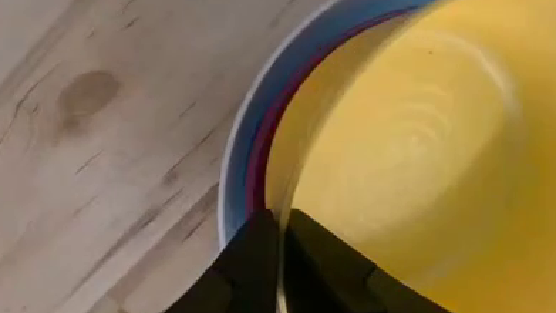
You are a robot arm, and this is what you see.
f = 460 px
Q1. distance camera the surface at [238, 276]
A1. 2.8 in

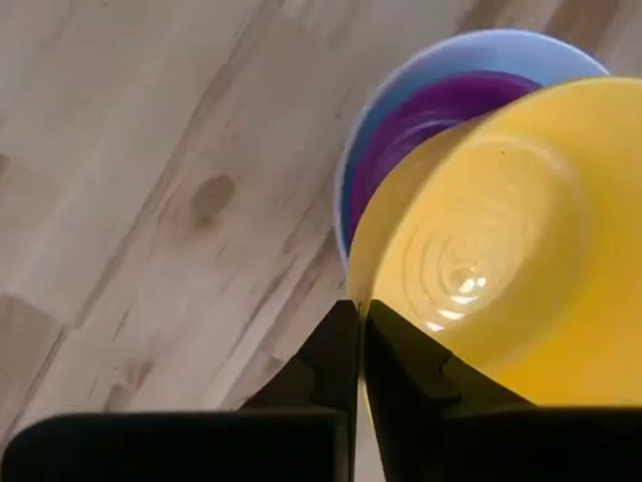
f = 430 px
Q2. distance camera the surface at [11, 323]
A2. 9.2 in

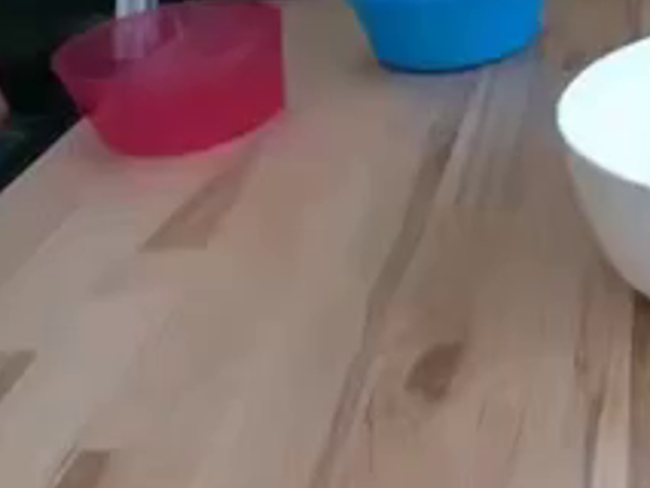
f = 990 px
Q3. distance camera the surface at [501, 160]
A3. 18.1 in

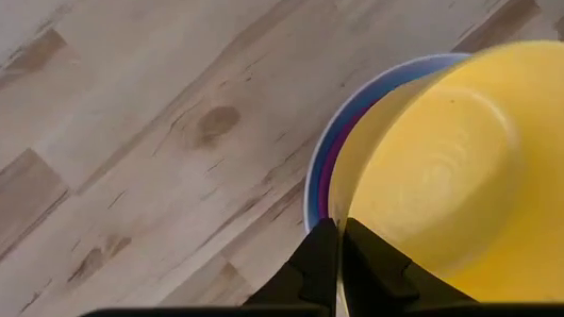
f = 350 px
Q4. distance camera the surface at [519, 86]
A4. 5.0 in

